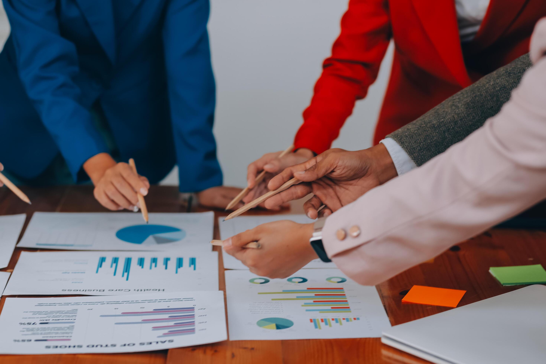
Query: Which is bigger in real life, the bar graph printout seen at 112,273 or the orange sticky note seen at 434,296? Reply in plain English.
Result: bigger is the bar graph printout
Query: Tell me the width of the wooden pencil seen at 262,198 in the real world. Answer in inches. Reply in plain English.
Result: About 0.3 inches.
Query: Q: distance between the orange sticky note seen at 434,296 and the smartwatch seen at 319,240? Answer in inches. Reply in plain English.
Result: Approximately 7.9 inches.
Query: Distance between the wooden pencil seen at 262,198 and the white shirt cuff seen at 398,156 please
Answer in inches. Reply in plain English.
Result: Looks like 8.7 inches.
